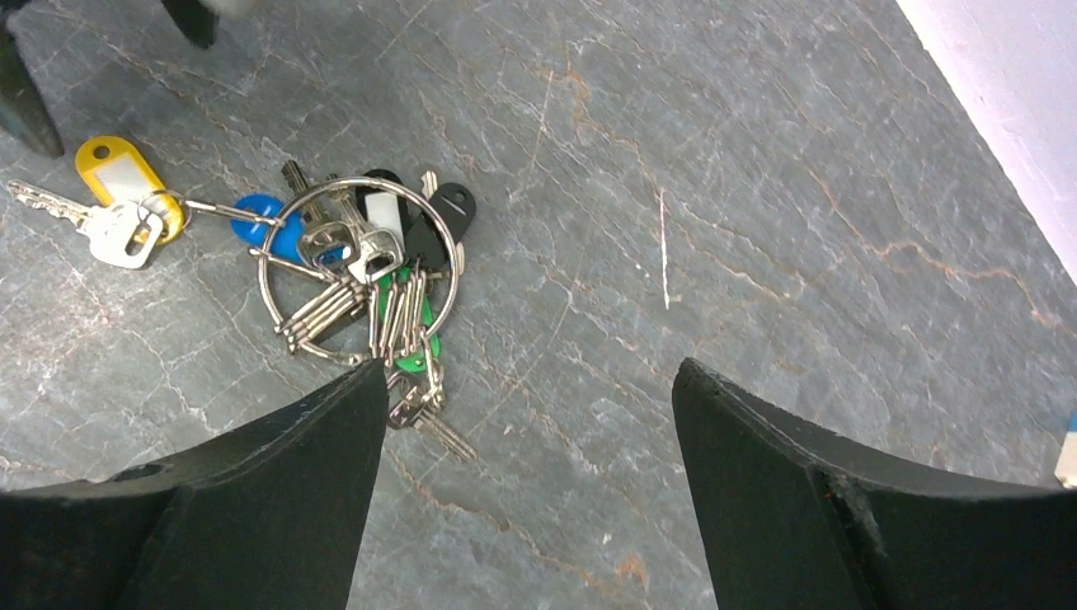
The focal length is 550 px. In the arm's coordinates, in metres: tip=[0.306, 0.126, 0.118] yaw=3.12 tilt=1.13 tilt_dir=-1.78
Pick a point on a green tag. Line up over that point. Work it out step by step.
Green tag: pixel (415, 361)
Spot straight below the gripper: (446, 389)
Offset right in the picture ≈ -0.014 m
Offset up in the picture ≈ 0.012 m
Picture right, in the arm's axes = (cos(yaw), sin(yaw)) = (cos(3.12), sin(3.12)) = (-1.000, 0.022)
Picture up, in the arm's axes = (-sin(yaw), cos(yaw)) = (-0.022, -1.000)
Move = offset right * picture right + offset up * picture up = -0.014 * (-1.000, 0.022) + 0.012 * (-0.022, -1.000) = (0.014, -0.012) m
Target = tip + move = (0.306, 0.126) + (0.014, -0.012) = (0.320, 0.114) m
Distance to move = sqrt(0.014^2 + (-0.012)^2) = 0.018 m
Lined up before the move (within 0.02 m)? 0.018 < 0.02, so yes
